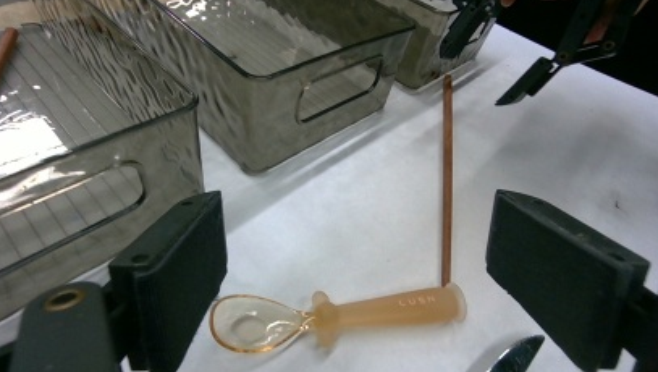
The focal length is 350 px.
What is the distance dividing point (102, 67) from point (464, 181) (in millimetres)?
274

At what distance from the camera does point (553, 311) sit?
3.00 inches

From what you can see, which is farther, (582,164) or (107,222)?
(582,164)

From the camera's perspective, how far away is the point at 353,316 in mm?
176

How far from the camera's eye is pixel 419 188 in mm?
257

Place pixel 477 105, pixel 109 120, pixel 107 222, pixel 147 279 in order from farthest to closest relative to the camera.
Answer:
pixel 477 105 > pixel 109 120 > pixel 107 222 > pixel 147 279

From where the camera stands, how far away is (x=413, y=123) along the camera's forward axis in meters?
0.309

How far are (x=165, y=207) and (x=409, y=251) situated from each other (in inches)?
5.69

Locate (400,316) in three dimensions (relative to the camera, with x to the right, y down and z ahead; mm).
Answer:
(36, 66, 177)

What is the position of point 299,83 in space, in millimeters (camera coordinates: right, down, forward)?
(-17, -60, 203)

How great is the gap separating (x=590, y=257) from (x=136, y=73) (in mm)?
221

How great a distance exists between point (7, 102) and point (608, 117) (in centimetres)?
55.4

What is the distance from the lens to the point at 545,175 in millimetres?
295

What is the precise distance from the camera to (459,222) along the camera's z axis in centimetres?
24.2

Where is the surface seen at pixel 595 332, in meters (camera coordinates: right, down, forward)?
(0.051, 0.028, 0.067)

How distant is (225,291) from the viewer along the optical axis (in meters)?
0.181

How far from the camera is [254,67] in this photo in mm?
318

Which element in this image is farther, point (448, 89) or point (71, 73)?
point (448, 89)

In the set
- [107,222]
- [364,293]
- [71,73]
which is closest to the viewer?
[107,222]

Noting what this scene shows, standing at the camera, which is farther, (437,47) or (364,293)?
(437,47)

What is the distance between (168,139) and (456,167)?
8.43 inches

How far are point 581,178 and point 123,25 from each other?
0.399 meters

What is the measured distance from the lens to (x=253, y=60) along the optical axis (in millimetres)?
326
